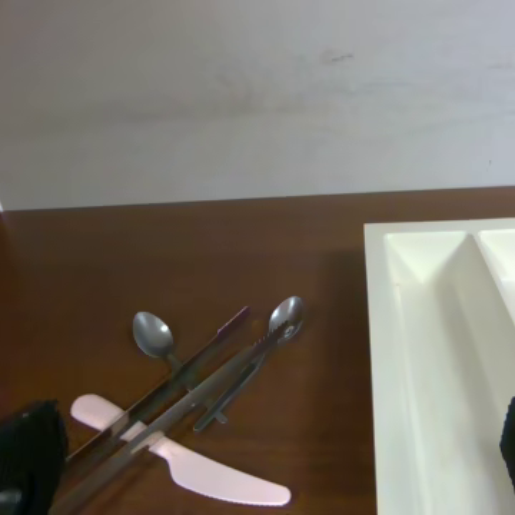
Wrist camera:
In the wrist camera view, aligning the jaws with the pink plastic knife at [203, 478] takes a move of 5 centimeters left and 16 centimeters down.
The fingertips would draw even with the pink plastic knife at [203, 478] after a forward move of 12 centimeters.
